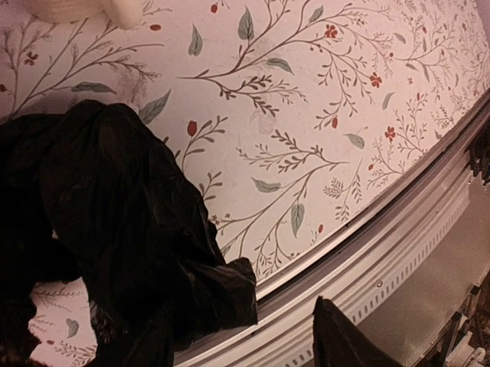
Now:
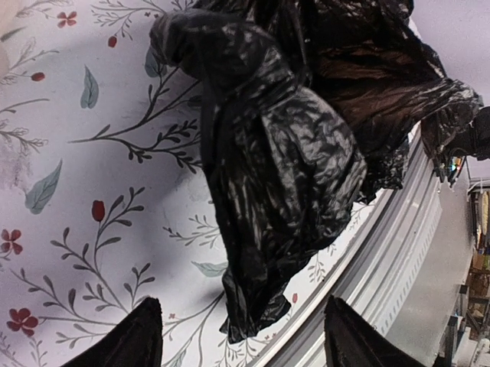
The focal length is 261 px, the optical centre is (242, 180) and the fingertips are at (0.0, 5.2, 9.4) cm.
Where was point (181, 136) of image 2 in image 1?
[259, 85]
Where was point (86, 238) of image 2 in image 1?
[179, 145]
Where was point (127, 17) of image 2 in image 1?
out of view
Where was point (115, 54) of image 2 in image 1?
[216, 18]
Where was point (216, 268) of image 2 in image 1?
[267, 186]
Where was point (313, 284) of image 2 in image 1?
[337, 222]
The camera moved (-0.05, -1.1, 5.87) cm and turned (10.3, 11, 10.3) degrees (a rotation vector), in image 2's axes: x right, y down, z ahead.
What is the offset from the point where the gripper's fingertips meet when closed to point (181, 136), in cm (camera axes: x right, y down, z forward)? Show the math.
Same point in image 1: (259, 85)
Lens distortion: small
With the camera's turn undone = (259, 85) rotated by (-10.3, -11, -10.3) degrees = (197, 138)
Disparity in x = 197 − 181 = 16 px
Pixels from centre = 197 − 242 = -45 px
Depth = (focal length × move right − pixels from centre × move ahead) / disparity = (261 × (-0.05) − (-45) × 5.87) / 16 = (-13.05 − (-264.15)) / 16 = 251.1 / 16 = 15.7 cm
Right of the camera = (x − centre x) × depth / focal length = (181 − 242) × 15.7 / 261 = -3.7 cm
Down from the camera = (y − centre y) × depth / focal length = (136 − 180) × 15.7 / 261 = -2.6 cm
From the fingertips = (right, down, depth) − fingertips = (-3.7, -2.6, 15.7) − (0.0, 5.2, 9.4) = (-3.7, -7.8, 6.3) cm
Between the fingers? no
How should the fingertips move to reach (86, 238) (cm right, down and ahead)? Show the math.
Same point in image 1: (179, 145)
Lens distortion: too large to triangulate
Depth by eye ≈ 11.9 cm
Right of the camera ≈ -8.3 cm
Down from the camera ≈ 3.1 cm
From the fingertips = (right, down, depth) − fingertips = (-8.3, 3.1, 11.9) − (0.0, 5.2, 9.4) = (-8.3, -2.1, 2.5) cm
Between the fingers? no
